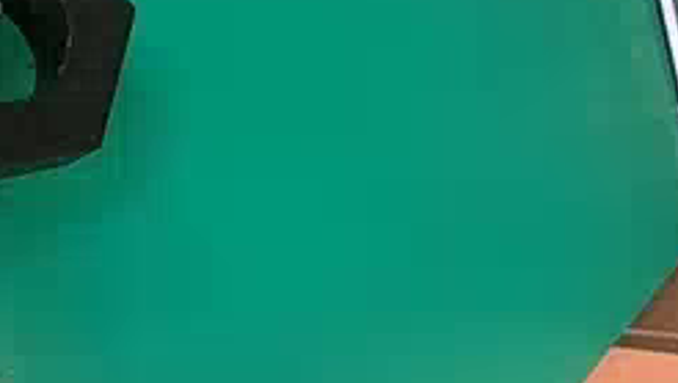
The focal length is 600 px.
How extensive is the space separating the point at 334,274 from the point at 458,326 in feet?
0.33

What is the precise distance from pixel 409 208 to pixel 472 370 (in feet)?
0.37

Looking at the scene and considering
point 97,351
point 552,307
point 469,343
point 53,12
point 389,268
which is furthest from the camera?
point 552,307

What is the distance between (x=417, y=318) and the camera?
341 mm

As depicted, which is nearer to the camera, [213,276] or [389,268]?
[213,276]

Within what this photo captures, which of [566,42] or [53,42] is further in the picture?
[566,42]

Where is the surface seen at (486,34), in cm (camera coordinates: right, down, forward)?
(9.5, -10.1, 40.6)

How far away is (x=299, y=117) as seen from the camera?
0.30 m

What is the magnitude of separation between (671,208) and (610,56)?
0.507 feet

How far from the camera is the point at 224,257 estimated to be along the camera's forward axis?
26.7cm

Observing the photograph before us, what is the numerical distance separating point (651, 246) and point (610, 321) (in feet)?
0.31

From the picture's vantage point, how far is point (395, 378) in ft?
1.07

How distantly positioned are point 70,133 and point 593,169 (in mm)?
403

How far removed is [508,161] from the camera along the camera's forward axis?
409mm

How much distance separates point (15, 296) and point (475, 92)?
293mm

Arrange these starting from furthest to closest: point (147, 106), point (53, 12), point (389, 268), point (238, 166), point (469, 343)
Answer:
1. point (469, 343)
2. point (389, 268)
3. point (238, 166)
4. point (147, 106)
5. point (53, 12)

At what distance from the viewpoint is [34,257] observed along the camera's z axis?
0.21 meters

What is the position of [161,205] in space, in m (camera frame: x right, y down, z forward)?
(-0.076, 0.006, 0.251)

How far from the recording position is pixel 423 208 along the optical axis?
0.35m

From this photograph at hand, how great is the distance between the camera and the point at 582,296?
0.45m

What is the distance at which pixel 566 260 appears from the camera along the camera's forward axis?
17.43 inches

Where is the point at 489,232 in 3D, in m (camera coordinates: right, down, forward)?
(0.095, 0.027, 0.389)
